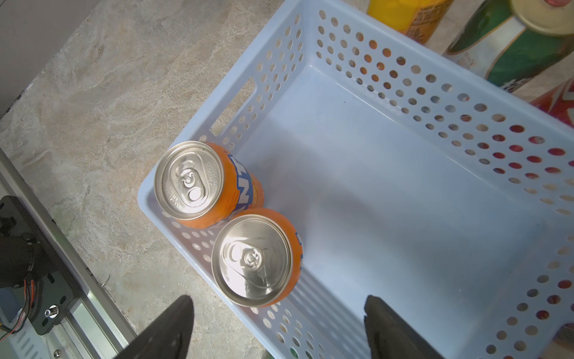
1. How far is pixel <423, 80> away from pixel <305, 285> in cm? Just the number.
22.3
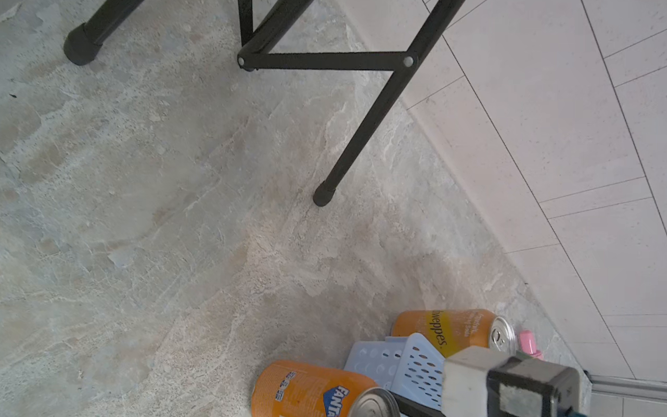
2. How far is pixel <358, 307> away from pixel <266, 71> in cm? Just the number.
24.9
